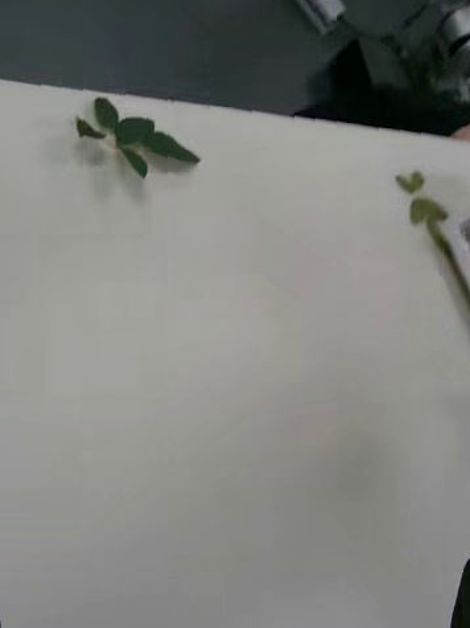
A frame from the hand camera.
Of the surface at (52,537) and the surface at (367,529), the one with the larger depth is the surface at (367,529).
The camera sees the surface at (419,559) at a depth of 57.4 centimeters.
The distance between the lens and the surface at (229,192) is 59.3 centimeters.
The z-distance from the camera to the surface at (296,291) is 60.3 centimeters.
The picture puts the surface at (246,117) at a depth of 66.0 centimeters.
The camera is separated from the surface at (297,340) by 57.8 centimeters.
